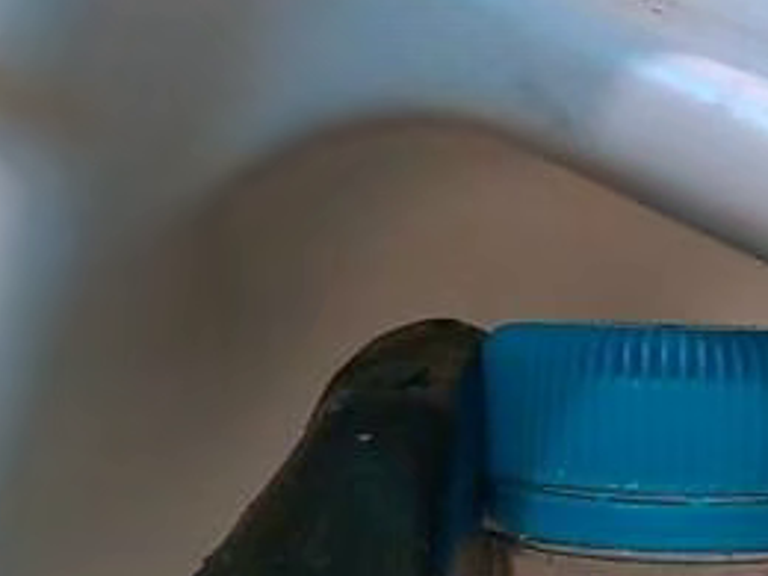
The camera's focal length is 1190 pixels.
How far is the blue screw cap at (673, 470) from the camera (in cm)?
8.8
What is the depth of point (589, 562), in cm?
8.7
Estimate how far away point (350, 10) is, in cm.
7.3
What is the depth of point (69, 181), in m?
0.07
